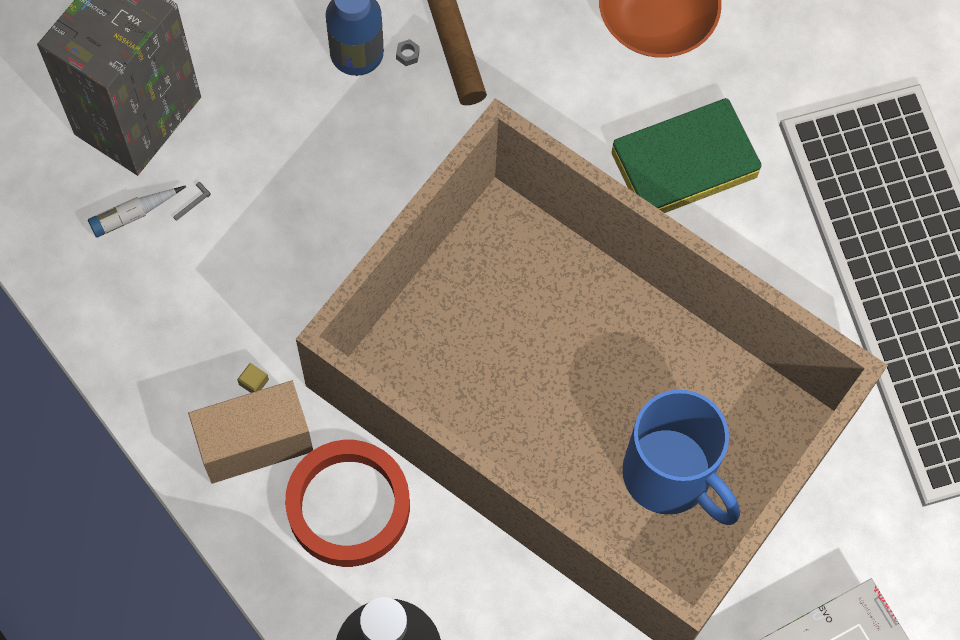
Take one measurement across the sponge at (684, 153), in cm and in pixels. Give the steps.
Actual span: about 7.6 cm
Edge pixels: (671, 119), (701, 198)
Span in pixels = sqrt((701 - 671)^2 + (198 - 119)^2) = 85 px
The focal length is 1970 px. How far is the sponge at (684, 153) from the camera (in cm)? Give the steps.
Distance = focal length * actual span / span in pixels = 1970 * 7.6 / 85 = 176.1 cm
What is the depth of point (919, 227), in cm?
168.2
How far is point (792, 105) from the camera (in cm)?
173.7
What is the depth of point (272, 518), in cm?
160.3
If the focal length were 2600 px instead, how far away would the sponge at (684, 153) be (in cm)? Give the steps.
Distance = focal length * actual span / span in pixels = 2600 * 7.6 / 85 = 232.5 cm
